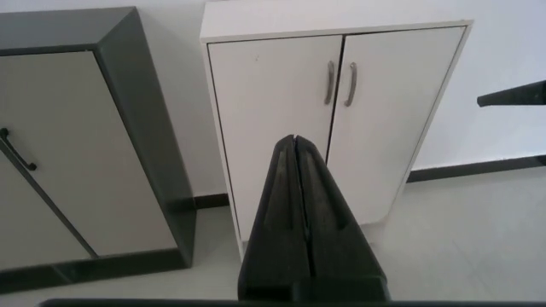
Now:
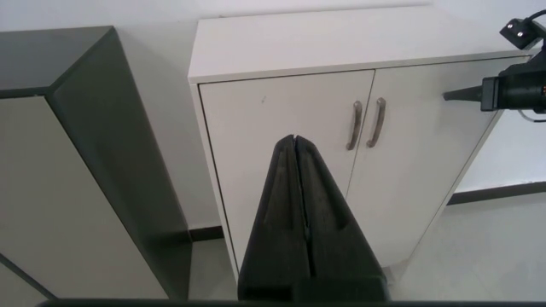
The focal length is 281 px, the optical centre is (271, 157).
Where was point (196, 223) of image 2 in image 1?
[200, 190]
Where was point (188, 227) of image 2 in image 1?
[193, 194]
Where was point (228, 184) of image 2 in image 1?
[229, 132]
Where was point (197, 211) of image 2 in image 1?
[201, 179]
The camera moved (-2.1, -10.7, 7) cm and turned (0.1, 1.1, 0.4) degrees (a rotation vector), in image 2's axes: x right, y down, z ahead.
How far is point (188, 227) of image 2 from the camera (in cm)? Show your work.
Match in image 1: (193, 194)
Lens distortion: small
Without the rotation = (193, 194) rotated by (-0.1, -1.1, -0.4) degrees = (187, 195)
Disparity in y = 195 − 227 = -32 px
Pixels from centre = 195 − 157 = 38 px
Depth = (focal length × move down − pixels from centre × move ahead) ÷ disparity = (281 × (-10.7) − 38 × 7) ÷ (-32) = (-3006.7 − 266) ÷ (-32) = -3272.7 ÷ (-32) = 102.3 cm
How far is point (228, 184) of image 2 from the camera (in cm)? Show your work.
Match in image 1: (229, 132)
Lens distortion: small
Without the rotation = (229, 132) rotated by (-0.1, -1.1, -0.4) degrees = (223, 133)
Disparity in y = 133 − 184 = -51 px
Pixels from centre = 133 − 157 = -24 px
Depth = (focal length × move down − pixels from centre × move ahead) ÷ disparity = (281 × (-10.7) − (-24) × 7) ÷ (-51) = (-3006.7 − (-168)) ÷ (-51) = -2838.7 ÷ (-51) = 55.7 cm
